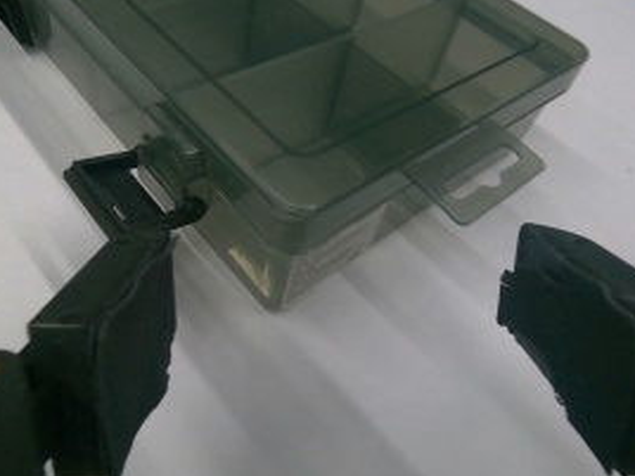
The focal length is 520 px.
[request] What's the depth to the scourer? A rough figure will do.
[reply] This image doesn't seem to have a scourer in it.
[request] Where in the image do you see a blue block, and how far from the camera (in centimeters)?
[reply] The camera can't see the blue block from here.
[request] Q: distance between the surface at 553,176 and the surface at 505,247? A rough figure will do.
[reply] Roughly 5 cm in a straight line.
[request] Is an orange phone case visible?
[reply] no
